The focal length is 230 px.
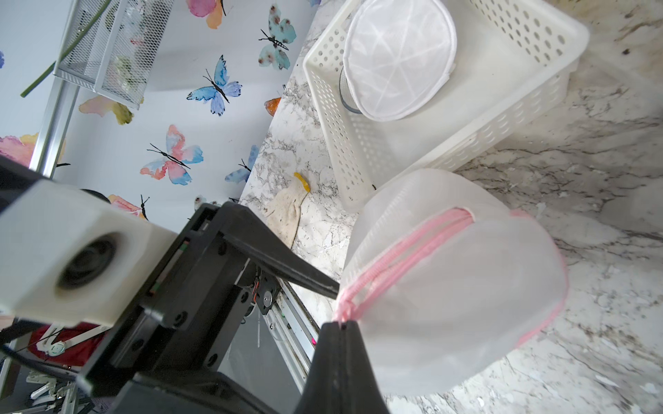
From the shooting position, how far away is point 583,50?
174 mm

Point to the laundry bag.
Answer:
[448,286]

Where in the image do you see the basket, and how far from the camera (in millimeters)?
(340, 144), 377 millimeters

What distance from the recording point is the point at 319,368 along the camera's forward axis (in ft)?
0.23

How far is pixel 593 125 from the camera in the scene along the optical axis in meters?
0.22

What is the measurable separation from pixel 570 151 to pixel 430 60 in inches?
7.29

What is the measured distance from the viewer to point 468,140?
22.7 cm

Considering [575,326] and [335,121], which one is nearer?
[575,326]

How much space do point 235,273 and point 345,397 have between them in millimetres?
96

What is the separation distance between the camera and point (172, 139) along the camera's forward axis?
61.9cm

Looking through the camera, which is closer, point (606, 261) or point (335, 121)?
point (606, 261)

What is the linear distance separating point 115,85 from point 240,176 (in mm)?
384

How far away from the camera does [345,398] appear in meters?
0.06

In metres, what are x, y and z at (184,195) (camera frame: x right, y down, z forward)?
(-0.442, -0.027, 0.688)

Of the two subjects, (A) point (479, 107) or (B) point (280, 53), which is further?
(B) point (280, 53)

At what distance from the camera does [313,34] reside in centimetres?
62.3

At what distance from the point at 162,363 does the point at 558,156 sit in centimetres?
34.8

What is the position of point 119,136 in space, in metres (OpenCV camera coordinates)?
(-0.513, -0.155, 0.555)

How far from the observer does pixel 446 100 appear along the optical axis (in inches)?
12.45
